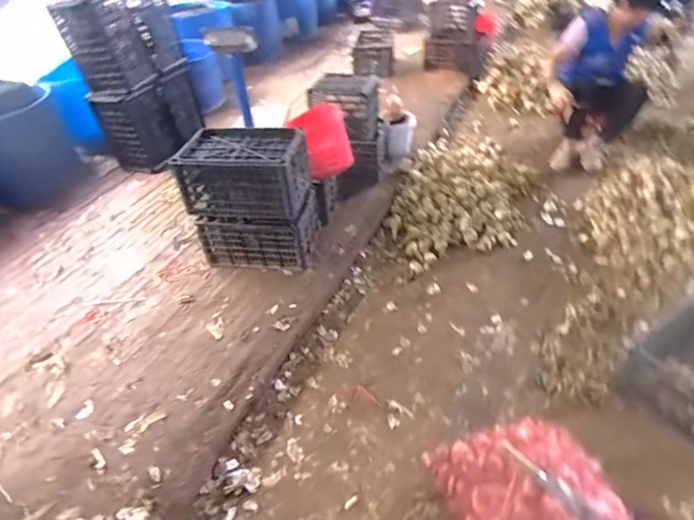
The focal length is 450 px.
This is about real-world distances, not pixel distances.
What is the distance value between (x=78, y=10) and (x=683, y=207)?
2642mm

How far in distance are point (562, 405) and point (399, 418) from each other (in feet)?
1.784

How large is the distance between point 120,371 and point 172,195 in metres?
0.995

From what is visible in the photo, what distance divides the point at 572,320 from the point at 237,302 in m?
1.248

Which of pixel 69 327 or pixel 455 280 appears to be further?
pixel 455 280

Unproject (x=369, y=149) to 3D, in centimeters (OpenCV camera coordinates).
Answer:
(11.2, -54.9, 223.8)

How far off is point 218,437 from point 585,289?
1.493 metres

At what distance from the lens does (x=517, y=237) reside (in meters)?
2.061

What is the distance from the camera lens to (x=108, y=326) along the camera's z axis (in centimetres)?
157.3

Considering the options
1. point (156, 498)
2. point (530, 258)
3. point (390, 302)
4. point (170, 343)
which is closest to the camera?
point (156, 498)

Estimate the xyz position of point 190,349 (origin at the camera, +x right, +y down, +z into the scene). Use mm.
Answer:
(-531, 303, 1530)

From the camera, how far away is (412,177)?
2.280m

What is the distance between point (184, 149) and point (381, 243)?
0.910m

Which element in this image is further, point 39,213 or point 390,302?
point 39,213

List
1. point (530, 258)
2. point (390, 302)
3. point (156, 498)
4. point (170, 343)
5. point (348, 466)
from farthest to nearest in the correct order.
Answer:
point (530, 258) > point (390, 302) > point (170, 343) > point (348, 466) > point (156, 498)

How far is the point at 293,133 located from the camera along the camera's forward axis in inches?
65.21

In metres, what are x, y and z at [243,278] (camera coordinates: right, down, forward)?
(-0.406, 0.072, 1.775)

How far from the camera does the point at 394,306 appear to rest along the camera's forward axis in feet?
5.832

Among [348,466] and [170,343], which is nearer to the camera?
[348,466]

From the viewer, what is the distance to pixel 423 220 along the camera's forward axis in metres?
2.131

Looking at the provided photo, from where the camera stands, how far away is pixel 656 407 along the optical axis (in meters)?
1.365

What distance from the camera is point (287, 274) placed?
1.811m

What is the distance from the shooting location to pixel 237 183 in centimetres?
166.4
